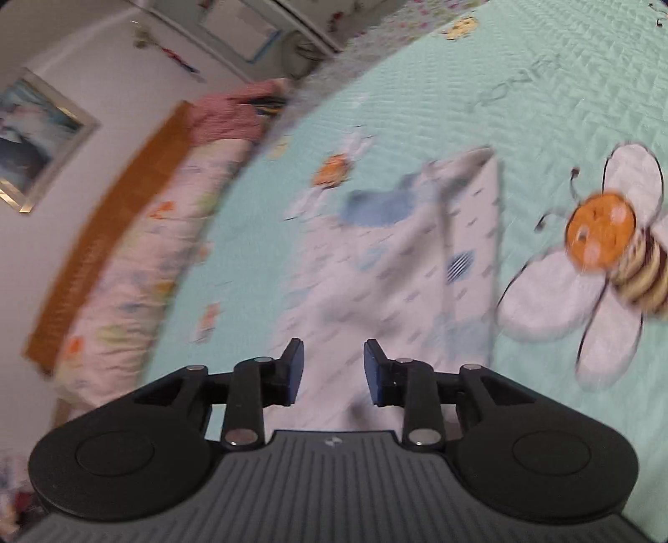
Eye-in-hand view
Query: From this vantage point, how far off is the floral pillow seen at x=138, y=267? In cm, please. Digits only.
Result: 84.2
Query: How far is pixel x=429, y=347 to the floral pillow seen at x=138, y=267? In cm, please. Digits only.
Result: 95.9
Query: the camera and pixel x=226, y=181 less than 300cm apart? Reply YES or NO.
Result: YES
